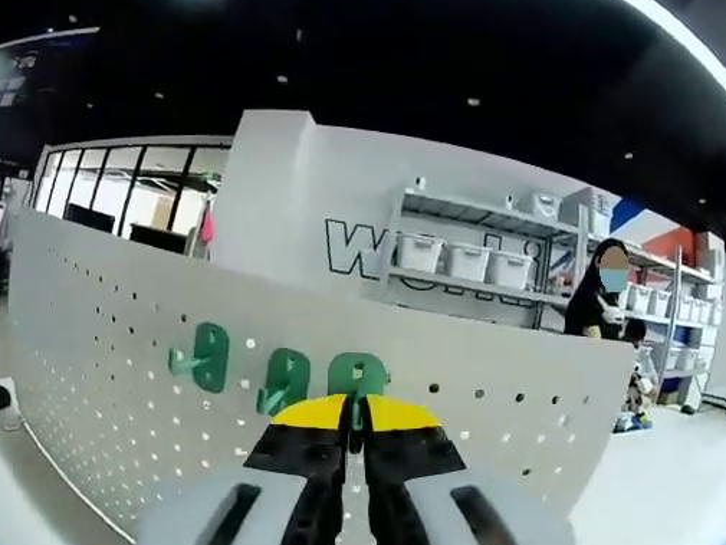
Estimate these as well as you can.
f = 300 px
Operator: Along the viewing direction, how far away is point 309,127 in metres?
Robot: ~2.71 m
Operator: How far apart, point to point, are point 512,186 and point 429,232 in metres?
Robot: ~0.97 m
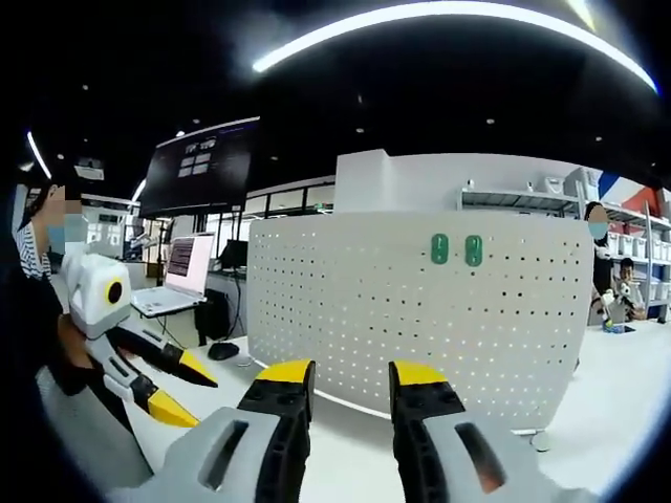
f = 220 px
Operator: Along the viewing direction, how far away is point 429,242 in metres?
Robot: ~0.31 m
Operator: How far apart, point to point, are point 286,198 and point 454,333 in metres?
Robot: ~4.70 m
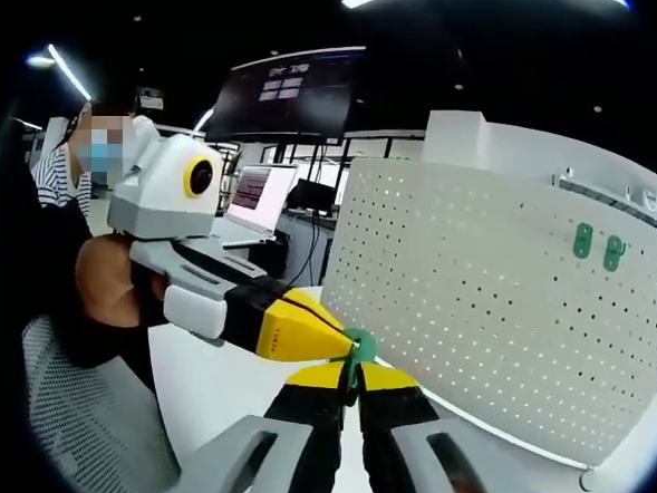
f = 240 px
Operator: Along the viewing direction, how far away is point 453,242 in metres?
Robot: ~0.31 m
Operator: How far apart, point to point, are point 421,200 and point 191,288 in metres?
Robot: ~0.35 m
